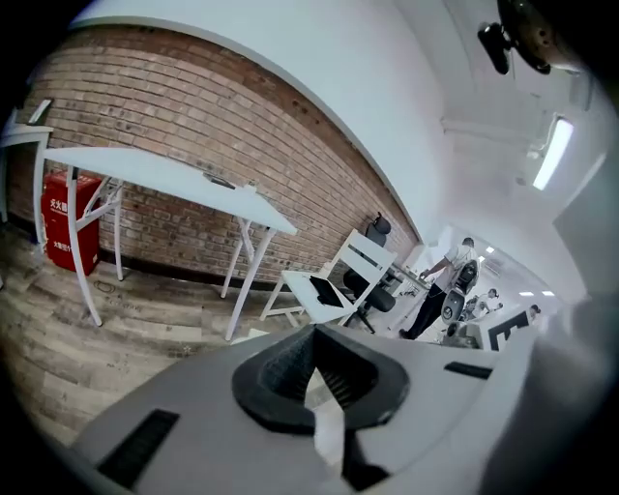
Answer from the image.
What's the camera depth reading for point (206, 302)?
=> 811 millimeters
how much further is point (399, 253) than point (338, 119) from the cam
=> 1674 millimeters
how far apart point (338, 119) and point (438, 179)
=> 2004 millimeters
